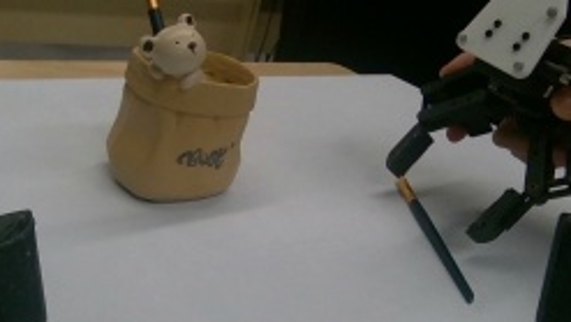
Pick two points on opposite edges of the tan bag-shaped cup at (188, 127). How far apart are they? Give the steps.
True size ≈ 7.0 cm
Endpoints: (121, 111), (238, 140)
Size in the image = √((238 - 121)² + (140 - 111)²) = 121 px
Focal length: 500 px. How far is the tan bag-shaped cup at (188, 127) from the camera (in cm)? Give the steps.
Depth = focal length · true size / size in the image = 500 · 7.0 / 121 = 28.9 cm
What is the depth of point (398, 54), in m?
1.393
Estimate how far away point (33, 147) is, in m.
0.323
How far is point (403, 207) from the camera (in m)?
0.384
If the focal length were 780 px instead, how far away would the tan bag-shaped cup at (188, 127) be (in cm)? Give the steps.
Depth = focal length · true size / size in the image = 780 · 7.0 / 121 = 45.1 cm
